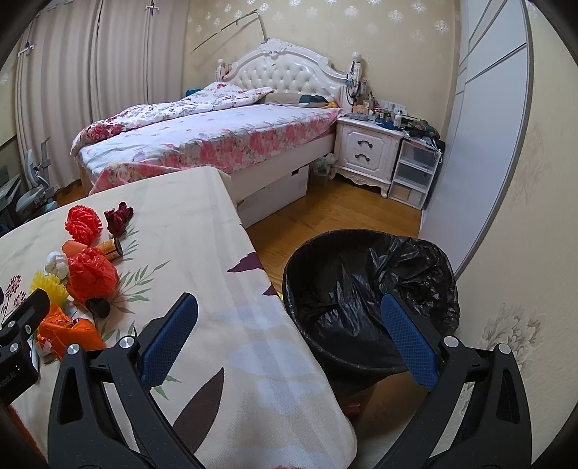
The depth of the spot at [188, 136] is 73 centimetres.
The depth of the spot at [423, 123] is 138 centimetres.
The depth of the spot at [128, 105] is 186 centimetres.
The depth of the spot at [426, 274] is 33 centimetres.
